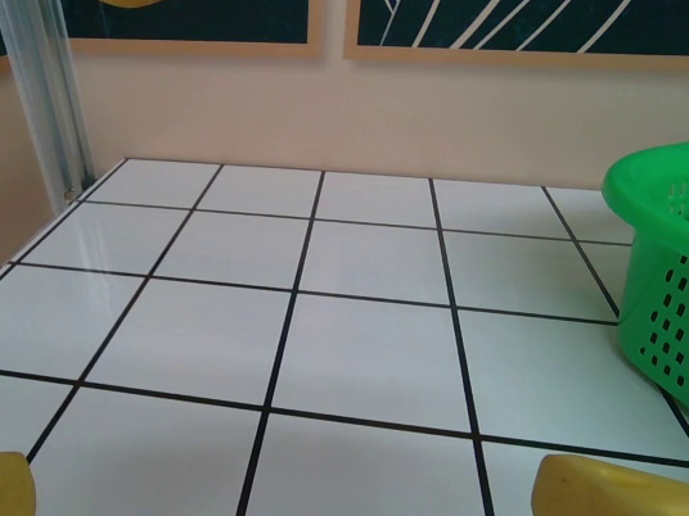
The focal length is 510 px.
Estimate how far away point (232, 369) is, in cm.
27.3
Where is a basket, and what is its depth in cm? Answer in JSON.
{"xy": [653, 279], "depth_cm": 23.7}
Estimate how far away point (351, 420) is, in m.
0.244
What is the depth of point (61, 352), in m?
0.282
